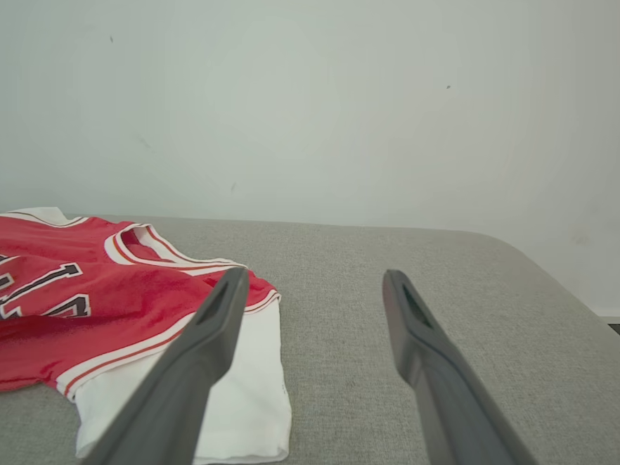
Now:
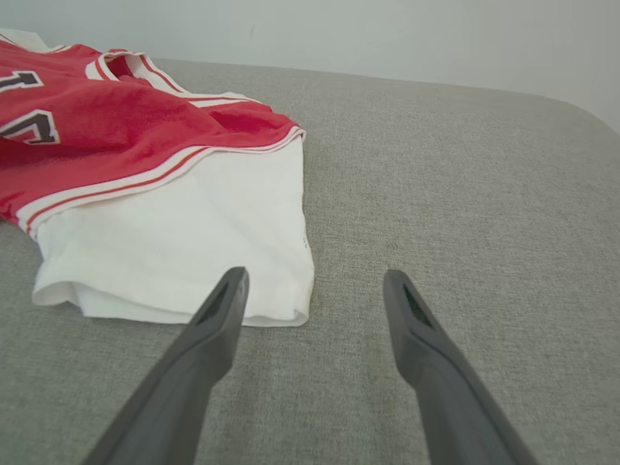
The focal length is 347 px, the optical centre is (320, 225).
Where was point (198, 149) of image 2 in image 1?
hidden
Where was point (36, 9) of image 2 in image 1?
[44, 171]
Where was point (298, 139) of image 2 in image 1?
[275, 301]
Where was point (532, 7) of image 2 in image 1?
[451, 163]
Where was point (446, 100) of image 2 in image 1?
[389, 247]
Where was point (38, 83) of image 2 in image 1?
[78, 272]
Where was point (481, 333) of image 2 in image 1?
[420, 453]
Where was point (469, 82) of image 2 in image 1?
[413, 218]
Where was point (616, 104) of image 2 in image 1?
[534, 228]
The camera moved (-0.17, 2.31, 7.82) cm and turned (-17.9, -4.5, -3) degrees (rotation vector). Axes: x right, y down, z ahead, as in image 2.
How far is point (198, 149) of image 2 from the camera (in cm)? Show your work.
In image 1: hidden, so can't triangulate
Depth ≈ 20.7 cm
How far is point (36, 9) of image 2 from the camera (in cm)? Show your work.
In image 1: (44, 171)
Lens distortion: too large to triangulate
Depth ≈ 54.3 cm
